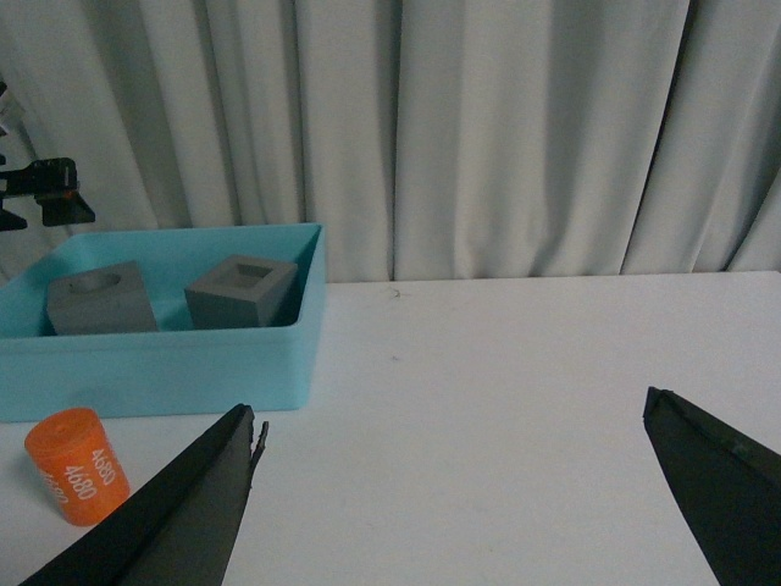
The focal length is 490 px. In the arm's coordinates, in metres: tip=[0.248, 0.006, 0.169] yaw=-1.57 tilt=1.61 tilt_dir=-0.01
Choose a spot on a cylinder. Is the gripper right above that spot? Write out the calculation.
Cylinder: at (76, 463)
Going straight down, the gripper lands: below the picture
Offset right in the picture ≈ -0.235 m
Offset up in the picture ≈ 0.167 m
Picture right, in the arm's axes = (cos(yaw), sin(yaw)) = (cos(-1.57), sin(-1.57)) = (0.001, -1.000)
Picture up, in the arm's axes = (-sin(yaw), cos(yaw)) = (1.000, 0.001)
Move = offset right × picture right + offset up × picture up = -0.235 × (0.001, -1.000) + 0.167 × (1.000, 0.001) = (0.167, 0.235) m
New position = tip + move = (0.248, 0.006) + (0.167, 0.235) = (0.415, 0.241) m
Length of the move = √(0.167² + 0.235²) = 0.288 m
Lined up (within 0.02 m)? 0.288 ≥ 0.02, so no
